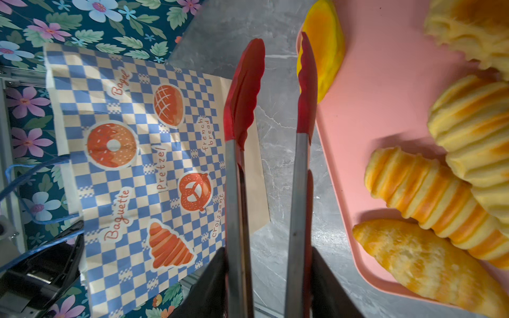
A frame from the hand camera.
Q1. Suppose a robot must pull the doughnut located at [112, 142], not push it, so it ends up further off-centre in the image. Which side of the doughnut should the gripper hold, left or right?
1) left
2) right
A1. 1)

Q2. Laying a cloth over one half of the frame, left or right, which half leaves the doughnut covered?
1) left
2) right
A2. 1)

